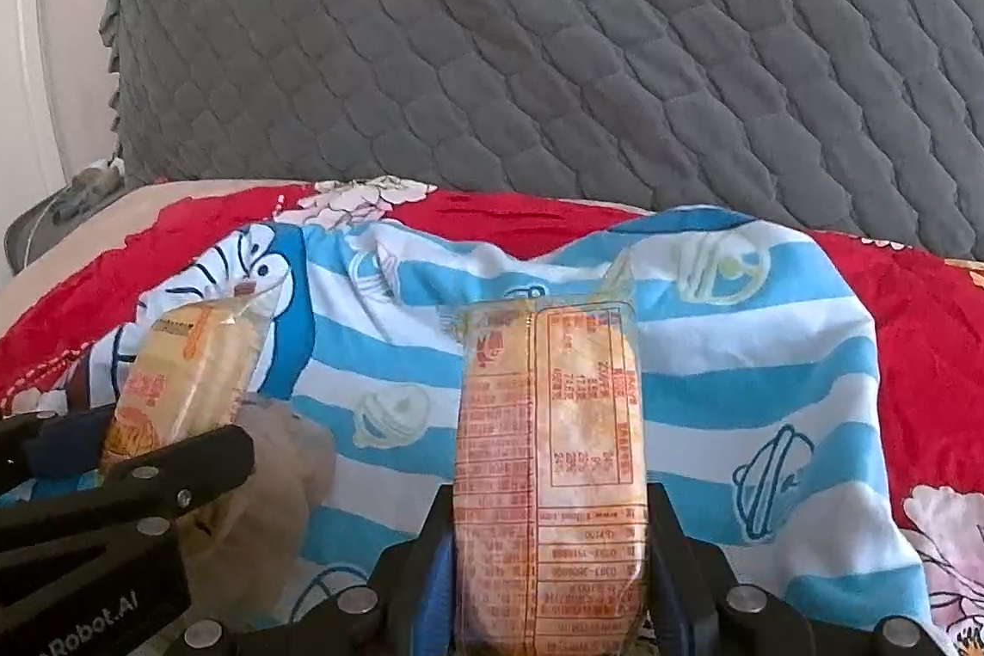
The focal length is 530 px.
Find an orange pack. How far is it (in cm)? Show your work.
Pixel: (551, 493)
Opposite edges: (452, 486), (646, 482)
Span in pixels = sqrt((646 - 452)^2 + (486 - 482)^2) = 194 px
Physical span: about 3.5 cm
Distance = focal length * physical span / span in pixels = 530 * 3.5 / 194 = 9.6 cm
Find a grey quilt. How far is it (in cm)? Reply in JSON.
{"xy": [646, 3], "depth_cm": 29.2}
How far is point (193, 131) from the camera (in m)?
0.420
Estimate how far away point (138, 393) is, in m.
0.112
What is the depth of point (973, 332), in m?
0.194
